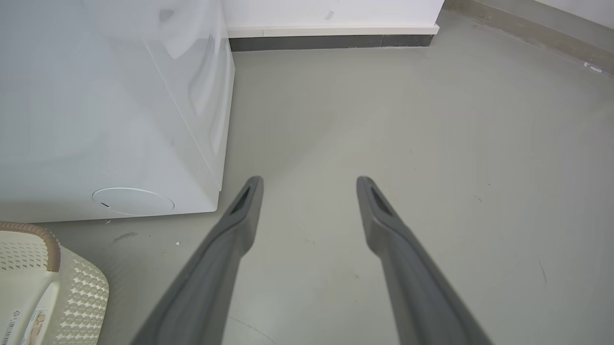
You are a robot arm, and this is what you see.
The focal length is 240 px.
[INFO] pixel column 203, row 135 depth (from camera): 39.4 cm
[INFO] camera range to pixel column 349, row 15: 72.4 cm
[INFO] pixel column 211, row 104 depth (from camera): 45.5 cm
[INFO] further back: pixel column 221, row 46 or pixel column 479, row 310: Pixel column 221, row 46
[INFO] depth at pixel column 467, row 135: 60.2 cm
[INFO] depth at pixel column 158, row 145: 27.1 cm
